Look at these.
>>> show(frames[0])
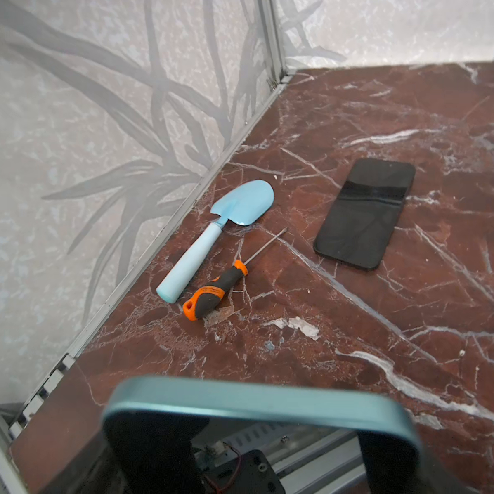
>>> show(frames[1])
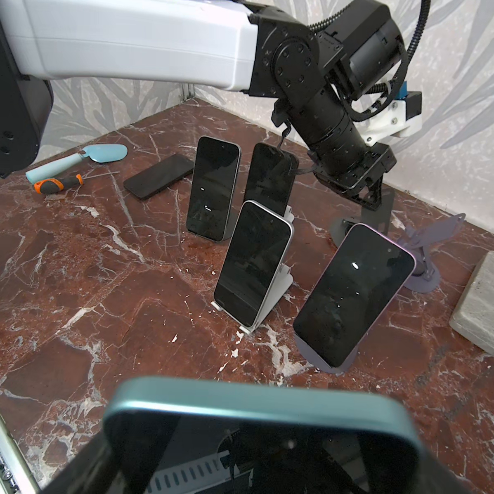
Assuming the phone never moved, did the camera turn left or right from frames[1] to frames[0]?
left
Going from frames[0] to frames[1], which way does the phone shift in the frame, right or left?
left
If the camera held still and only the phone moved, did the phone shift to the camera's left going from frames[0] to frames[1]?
yes
